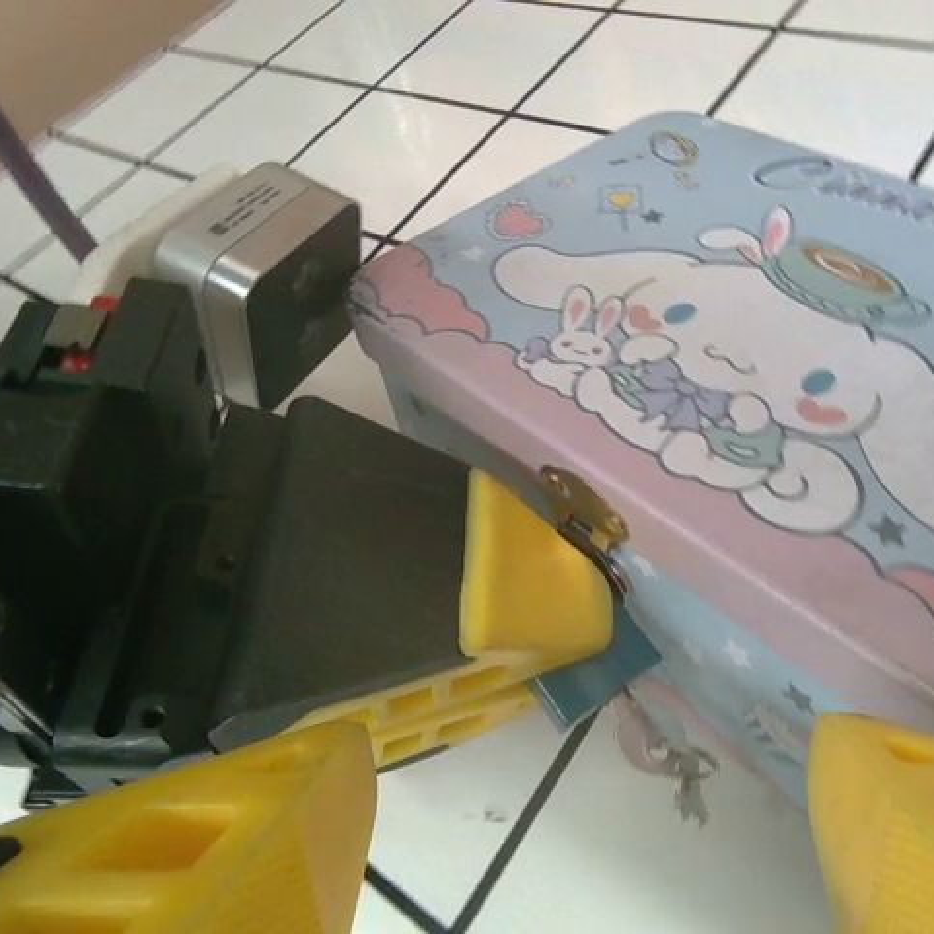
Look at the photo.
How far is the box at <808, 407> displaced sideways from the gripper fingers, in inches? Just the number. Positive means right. 1.6
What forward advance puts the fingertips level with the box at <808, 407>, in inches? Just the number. 2.6
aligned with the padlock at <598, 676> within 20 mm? Nope
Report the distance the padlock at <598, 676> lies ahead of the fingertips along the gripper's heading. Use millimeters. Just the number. 51
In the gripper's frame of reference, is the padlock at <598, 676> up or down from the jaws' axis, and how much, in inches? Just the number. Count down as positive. 1.3
